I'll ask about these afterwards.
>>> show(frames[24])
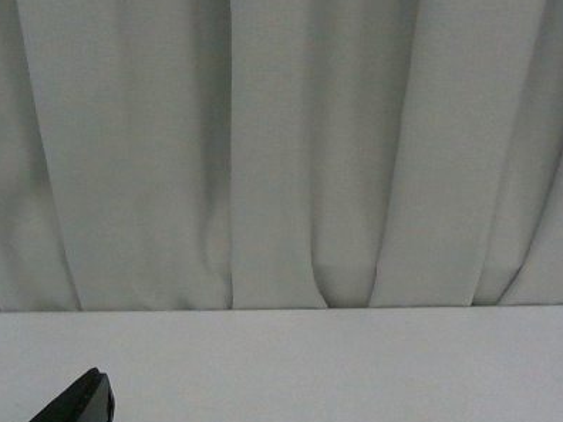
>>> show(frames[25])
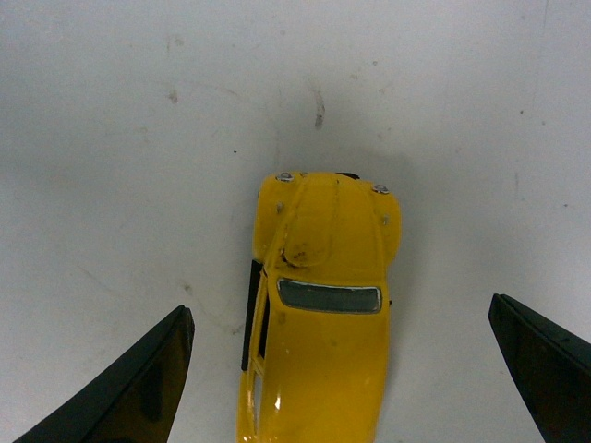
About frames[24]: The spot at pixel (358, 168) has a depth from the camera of 47 centimetres.
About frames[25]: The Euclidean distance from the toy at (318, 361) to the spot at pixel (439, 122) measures 10 centimetres.
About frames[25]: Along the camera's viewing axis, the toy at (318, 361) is 9 centimetres out.
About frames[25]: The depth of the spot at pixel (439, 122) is 14 centimetres.
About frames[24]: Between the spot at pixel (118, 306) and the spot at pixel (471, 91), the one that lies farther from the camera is the spot at pixel (118, 306).
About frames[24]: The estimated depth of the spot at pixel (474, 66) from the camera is 40 centimetres.
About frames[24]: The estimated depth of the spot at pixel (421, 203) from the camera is 46 centimetres.
